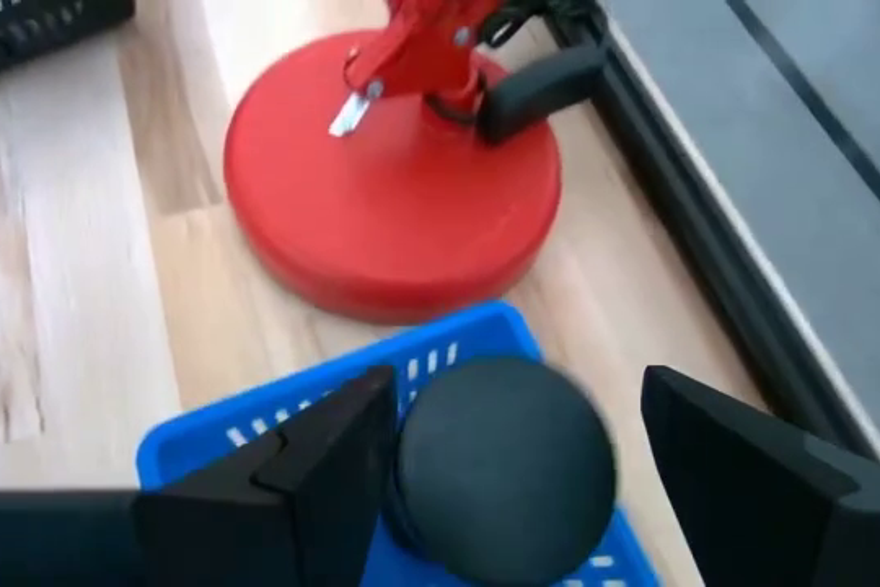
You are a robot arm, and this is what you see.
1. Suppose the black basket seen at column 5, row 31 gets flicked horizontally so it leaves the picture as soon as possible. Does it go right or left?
Left.
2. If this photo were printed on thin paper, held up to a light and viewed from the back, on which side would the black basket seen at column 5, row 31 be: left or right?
Right.
